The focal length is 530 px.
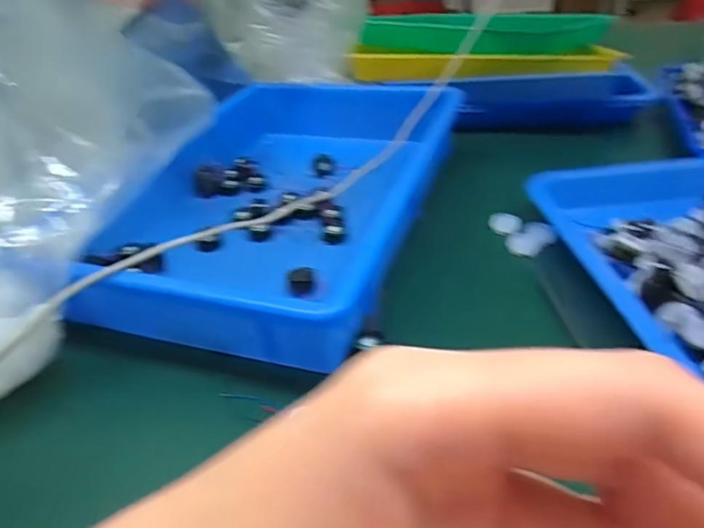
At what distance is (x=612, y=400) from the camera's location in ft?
0.259

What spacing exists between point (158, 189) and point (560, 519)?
1.350ft

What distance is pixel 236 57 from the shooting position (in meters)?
0.625

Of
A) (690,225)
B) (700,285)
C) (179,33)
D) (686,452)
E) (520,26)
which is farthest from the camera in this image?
(520,26)

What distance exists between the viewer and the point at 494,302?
368mm

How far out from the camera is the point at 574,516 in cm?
10.3

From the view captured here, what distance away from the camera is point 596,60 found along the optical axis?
2.068ft

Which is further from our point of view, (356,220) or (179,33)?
(179,33)

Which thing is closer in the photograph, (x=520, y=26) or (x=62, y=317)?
(x=62, y=317)

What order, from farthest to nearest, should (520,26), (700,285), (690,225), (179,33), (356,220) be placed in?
(520,26)
(179,33)
(356,220)
(690,225)
(700,285)

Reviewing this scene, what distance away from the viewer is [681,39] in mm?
1415

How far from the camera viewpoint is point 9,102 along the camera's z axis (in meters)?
0.389

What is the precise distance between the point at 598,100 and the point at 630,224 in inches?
11.71

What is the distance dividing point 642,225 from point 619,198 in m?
0.038

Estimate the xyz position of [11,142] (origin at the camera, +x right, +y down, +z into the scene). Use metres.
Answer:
(-0.249, -0.089, 0.390)

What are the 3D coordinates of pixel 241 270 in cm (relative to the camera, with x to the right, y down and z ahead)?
(-9.0, 0.6, 43.7)

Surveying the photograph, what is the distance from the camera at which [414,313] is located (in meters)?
0.360

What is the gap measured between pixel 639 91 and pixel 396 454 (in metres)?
0.675

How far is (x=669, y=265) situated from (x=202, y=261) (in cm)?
33.8

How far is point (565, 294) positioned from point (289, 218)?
0.226 metres

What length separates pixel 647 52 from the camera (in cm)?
147.7

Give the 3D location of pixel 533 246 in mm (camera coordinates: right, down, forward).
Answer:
(142, -13, 416)
